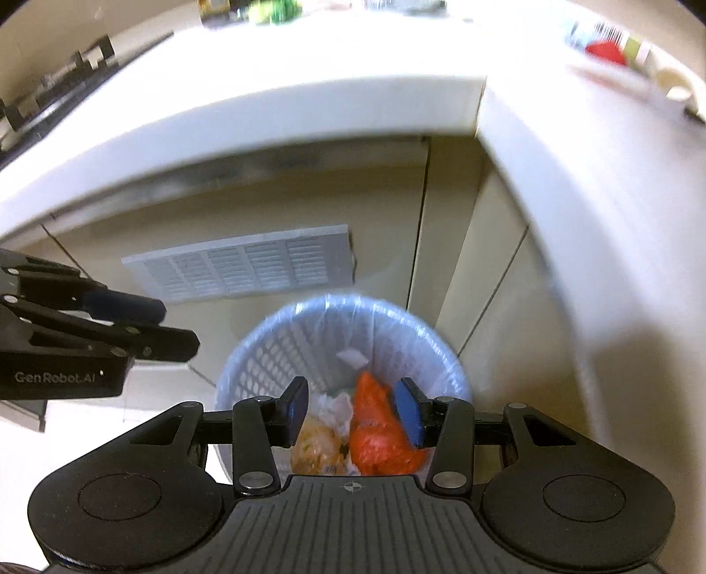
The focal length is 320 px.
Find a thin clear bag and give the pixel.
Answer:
[397,327]

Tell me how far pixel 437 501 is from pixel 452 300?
305 millimetres

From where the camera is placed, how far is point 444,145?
7.79 inches

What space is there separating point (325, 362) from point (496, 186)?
294mm

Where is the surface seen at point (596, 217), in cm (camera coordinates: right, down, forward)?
(7.5, -2.6, 7.7)

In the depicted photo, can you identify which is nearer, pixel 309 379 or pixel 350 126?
pixel 350 126

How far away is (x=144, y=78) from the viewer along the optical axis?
0.645 ft

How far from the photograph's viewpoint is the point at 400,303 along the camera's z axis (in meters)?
0.37

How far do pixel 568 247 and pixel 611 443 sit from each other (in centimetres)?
6.8

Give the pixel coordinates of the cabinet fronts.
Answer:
(441, 221)

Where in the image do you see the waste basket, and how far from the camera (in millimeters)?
(265, 353), 346 millimeters

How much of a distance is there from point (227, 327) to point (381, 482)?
0.38 metres

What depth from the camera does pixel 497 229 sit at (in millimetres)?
209

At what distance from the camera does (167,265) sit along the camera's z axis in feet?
0.95

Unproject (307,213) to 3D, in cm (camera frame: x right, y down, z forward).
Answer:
(-3.3, -6.9, 25.0)

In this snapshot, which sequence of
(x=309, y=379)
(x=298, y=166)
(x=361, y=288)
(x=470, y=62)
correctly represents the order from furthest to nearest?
(x=309, y=379), (x=361, y=288), (x=298, y=166), (x=470, y=62)

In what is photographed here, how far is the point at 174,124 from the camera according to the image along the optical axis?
0.480 ft

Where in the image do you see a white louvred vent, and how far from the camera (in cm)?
[247,265], 29.9 cm

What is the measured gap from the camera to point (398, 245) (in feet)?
0.93

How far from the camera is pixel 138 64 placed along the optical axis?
0.26 meters

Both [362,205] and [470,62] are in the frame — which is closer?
[470,62]

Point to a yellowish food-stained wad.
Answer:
(316, 446)

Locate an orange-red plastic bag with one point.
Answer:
[375, 437]
